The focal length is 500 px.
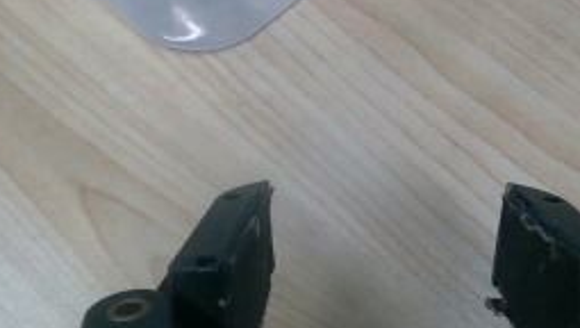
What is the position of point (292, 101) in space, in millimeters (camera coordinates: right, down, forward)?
(1, -21, 167)

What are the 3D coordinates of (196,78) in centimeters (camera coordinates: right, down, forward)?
(-3.0, -2.8, 16.9)

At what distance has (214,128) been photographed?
16.2 cm

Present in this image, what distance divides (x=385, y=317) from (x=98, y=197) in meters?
0.091

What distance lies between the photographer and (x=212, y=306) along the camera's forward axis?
0.074 metres

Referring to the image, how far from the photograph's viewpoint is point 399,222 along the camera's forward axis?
0.491 ft

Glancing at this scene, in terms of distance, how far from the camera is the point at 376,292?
140 mm

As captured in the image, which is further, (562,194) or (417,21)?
(417,21)

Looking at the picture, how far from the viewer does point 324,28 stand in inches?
7.09

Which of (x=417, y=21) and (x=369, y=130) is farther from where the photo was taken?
(x=417, y=21)

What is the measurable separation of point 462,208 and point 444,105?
3.8 centimetres

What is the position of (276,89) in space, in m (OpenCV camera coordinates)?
(-0.004, -0.024, 0.169)

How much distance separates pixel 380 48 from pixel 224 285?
4.99 inches

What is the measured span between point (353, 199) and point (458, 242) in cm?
3.5

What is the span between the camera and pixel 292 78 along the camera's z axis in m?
0.171

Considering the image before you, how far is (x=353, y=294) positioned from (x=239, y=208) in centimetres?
6.0

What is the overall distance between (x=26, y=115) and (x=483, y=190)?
146 mm

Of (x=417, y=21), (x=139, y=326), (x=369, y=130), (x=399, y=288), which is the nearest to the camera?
(x=139, y=326)

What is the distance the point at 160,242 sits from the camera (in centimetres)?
14.5

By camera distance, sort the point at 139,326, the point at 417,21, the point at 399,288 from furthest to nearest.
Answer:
1. the point at 417,21
2. the point at 399,288
3. the point at 139,326

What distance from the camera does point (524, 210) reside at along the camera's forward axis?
0.291ft

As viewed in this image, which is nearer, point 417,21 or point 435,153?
point 435,153

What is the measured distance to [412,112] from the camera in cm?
16.7
